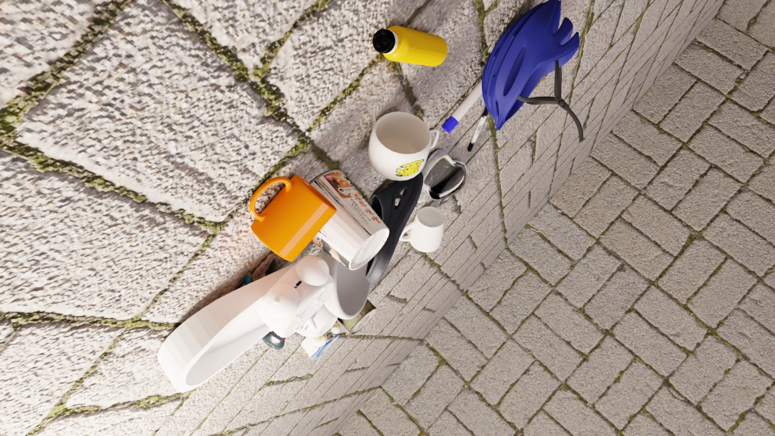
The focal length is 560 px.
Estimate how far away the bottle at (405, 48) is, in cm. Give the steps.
Edges: (372, 38), (447, 53)
Physical size across the view ≈ 10.1 cm
Apparent size = √((447 − 372)² + (53 − 38)²) = 76 px
Depth = focal length × physical size ÷ apparent size = 560 × 10.1 ÷ 76 = 74.4 cm
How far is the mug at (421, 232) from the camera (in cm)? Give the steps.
Edges: (438, 208), (415, 249)
Physical size across the view ≈ 11.4 cm
Apparent size = √((438 − 415)² + (249 − 208)²) = 47 px
Depth = focal length × physical size ÷ apparent size = 560 × 11.4 ÷ 47 = 135.8 cm
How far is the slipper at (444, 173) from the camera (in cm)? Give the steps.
Edges: (437, 149), (437, 204)
Physical size across the view ≈ 12.4 cm
Apparent size = 204 − 149 = 55 px
Depth = focal length × physical size ÷ apparent size = 560 × 12.4 ÷ 55 = 126.3 cm
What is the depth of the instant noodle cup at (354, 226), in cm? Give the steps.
Edges: (310, 182), (372, 258)
Physical size across the view ≈ 15.4 cm
Apparent size = √((372 − 310)² + (258 − 182)²) = 98 px
Depth = focal length × physical size ÷ apparent size = 560 × 15.4 ÷ 98 = 88.0 cm
